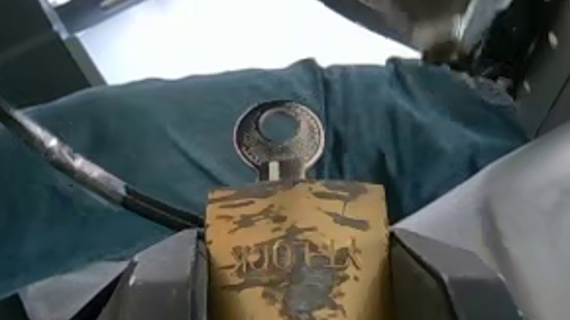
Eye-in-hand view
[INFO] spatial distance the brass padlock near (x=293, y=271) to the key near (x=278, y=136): 2.2 centimetres
